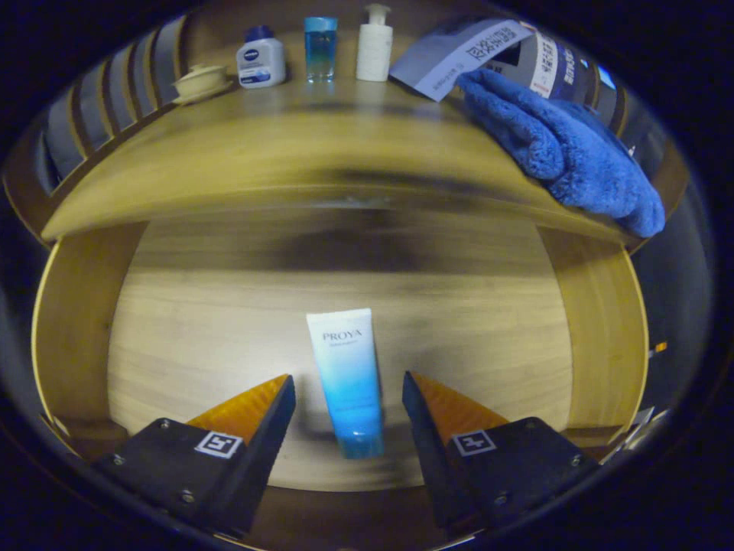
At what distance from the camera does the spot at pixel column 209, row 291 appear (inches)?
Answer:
It's roughly 7.7 in from the lens.
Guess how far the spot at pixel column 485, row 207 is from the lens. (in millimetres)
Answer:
Looks like 114 mm.
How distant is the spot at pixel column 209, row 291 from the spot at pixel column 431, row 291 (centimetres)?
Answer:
That's roughly 20.4 cm.
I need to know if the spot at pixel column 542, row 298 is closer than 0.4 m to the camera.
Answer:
Yes
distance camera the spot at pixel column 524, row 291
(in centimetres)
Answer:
23.3 cm or so.
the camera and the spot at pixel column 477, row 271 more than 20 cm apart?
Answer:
Yes
